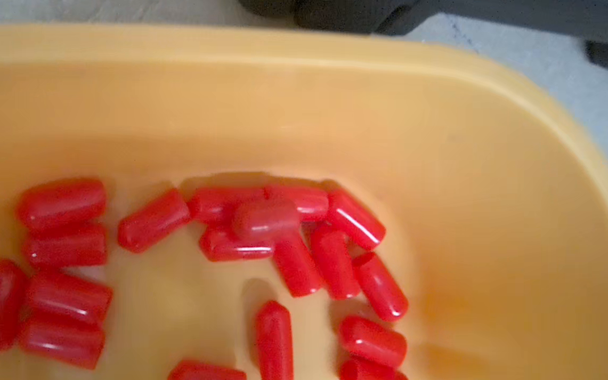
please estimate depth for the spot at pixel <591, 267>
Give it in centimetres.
8.6 centimetres

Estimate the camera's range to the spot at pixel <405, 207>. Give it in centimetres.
11.8 centimetres

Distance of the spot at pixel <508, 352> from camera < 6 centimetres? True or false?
False

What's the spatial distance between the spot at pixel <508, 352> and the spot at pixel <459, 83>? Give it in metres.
0.066 metres

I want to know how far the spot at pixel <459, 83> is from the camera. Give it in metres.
0.076 metres

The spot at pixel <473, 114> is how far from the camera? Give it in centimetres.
8.2 centimetres

